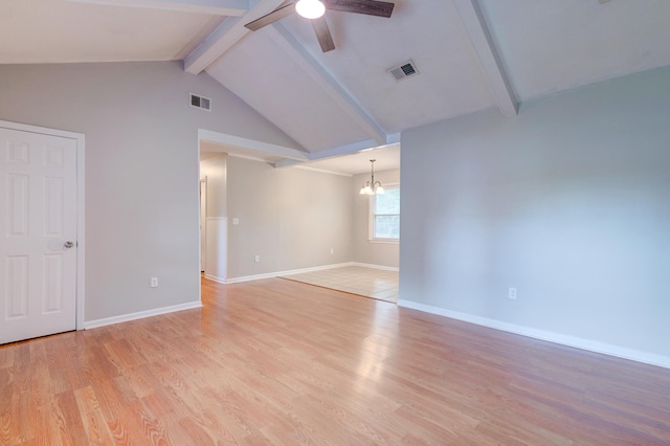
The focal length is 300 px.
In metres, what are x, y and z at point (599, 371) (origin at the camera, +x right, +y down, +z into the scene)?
(2.16, 1.21, 2.44)

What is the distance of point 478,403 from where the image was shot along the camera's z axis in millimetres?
1975

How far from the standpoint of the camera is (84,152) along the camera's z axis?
10.6 feet

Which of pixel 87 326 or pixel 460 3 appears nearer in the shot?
pixel 460 3

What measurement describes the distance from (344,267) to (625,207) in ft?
18.5

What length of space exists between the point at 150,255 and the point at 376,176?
17.4 feet

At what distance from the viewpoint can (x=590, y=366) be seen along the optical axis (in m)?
2.51

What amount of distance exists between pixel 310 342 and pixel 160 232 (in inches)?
95.1

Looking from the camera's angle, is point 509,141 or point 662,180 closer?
point 662,180

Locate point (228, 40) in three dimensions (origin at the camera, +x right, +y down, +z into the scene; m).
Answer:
(-1.18, -2.03, 3.31)

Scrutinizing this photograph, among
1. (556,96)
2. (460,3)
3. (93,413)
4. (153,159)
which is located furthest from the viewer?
(153,159)

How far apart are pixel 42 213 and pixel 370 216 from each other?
6.12 meters

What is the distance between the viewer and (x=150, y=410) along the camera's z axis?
6.10 feet

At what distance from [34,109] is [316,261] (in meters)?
5.37

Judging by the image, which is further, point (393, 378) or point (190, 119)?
point (190, 119)

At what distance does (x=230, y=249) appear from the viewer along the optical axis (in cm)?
564

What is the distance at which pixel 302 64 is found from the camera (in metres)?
3.46

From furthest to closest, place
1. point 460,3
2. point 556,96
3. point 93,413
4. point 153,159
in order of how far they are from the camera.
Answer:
1. point 153,159
2. point 556,96
3. point 460,3
4. point 93,413

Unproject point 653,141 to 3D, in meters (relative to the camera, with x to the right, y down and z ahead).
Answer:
(2.77, -0.71, 2.60)

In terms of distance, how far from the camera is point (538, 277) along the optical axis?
315cm

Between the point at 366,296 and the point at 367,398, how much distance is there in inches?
108

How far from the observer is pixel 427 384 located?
7.20 ft

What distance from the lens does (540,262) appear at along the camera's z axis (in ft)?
10.3
